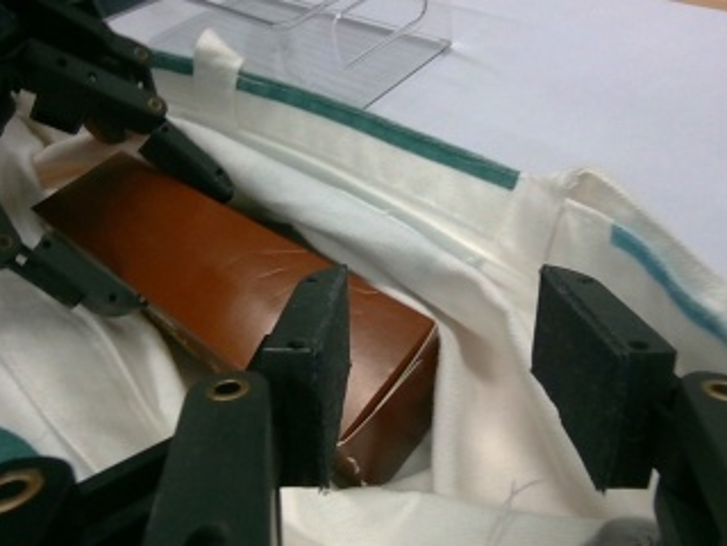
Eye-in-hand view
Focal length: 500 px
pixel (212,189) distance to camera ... 21.9 centimetres
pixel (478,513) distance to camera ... 14.3 centimetres
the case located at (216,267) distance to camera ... 18.4 centimetres
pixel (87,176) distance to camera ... 23.3 centimetres
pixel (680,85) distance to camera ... 29.9 centimetres
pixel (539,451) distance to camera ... 16.1 centimetres
